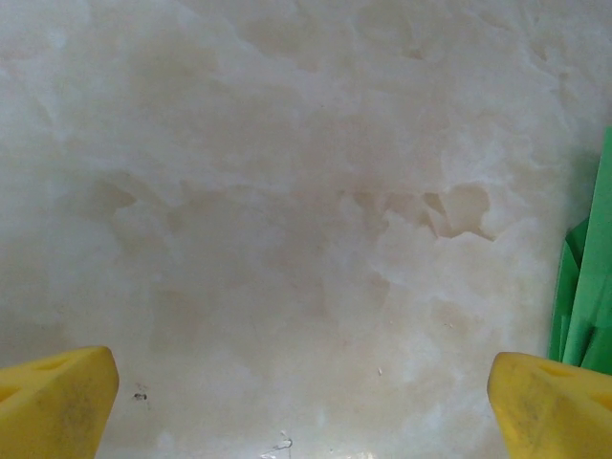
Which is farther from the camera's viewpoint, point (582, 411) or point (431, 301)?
point (431, 301)

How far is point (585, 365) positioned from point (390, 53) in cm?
17.8

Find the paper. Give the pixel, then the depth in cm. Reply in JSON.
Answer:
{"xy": [588, 288], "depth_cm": 18.5}

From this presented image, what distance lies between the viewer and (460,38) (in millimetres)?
188

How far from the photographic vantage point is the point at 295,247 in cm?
15.0

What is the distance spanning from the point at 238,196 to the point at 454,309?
0.112 m

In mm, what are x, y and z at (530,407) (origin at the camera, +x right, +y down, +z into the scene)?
(49, 37, 79)

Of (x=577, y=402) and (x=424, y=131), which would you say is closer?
(x=577, y=402)

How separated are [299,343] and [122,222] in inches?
3.12

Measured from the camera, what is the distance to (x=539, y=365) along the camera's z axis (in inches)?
3.18

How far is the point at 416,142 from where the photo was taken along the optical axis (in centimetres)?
17.3

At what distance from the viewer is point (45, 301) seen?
11.9 centimetres

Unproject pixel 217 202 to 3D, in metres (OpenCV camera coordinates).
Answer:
(-0.031, -0.011, 0.140)

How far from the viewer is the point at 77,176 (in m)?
0.125

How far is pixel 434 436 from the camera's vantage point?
0.545ft

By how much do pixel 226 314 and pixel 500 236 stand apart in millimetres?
140

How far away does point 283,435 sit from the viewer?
0.468ft

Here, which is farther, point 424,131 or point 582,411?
point 424,131
